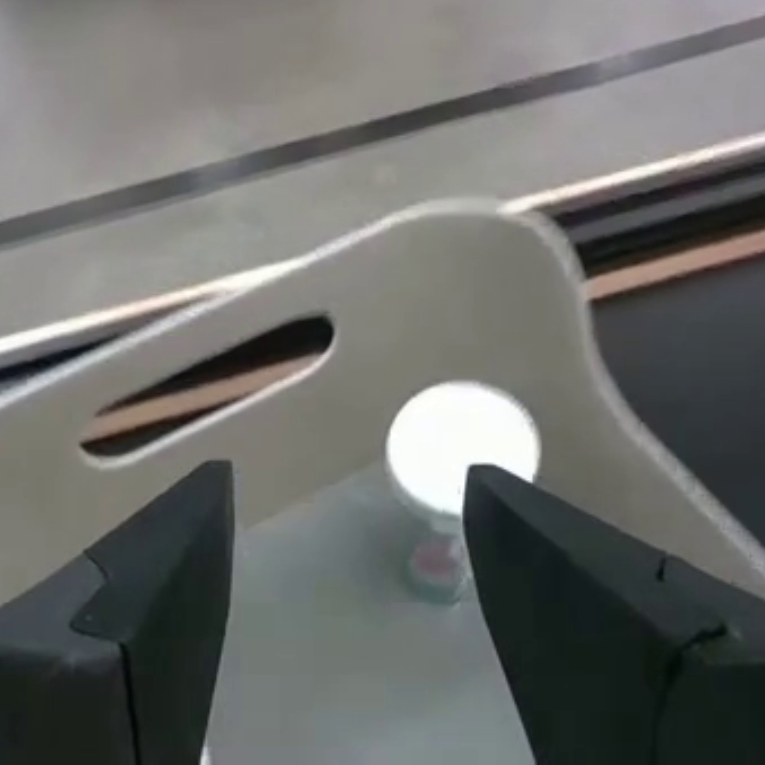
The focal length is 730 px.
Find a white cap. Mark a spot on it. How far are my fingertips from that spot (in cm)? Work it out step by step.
Where the fingertips would meet: pixel (353, 493), depth: about 11.0 cm
White cap: pixel (463, 427), depth: about 13.5 cm
Forward = object depth - fingertip depth = 13.5 - 11.0 = 2.5 cm
Right of the fingertips: about 2.3 cm
Down from the fingertips: about -0.8 cm
Distance = sqrt(forward^2 + right^2 + down^2) = sqrt(2.5^2 + 2.3^2 + (-0.8)^2) = 3.5 cm
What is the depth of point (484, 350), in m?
0.16
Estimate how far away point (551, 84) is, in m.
1.61
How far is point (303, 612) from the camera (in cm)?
18.5
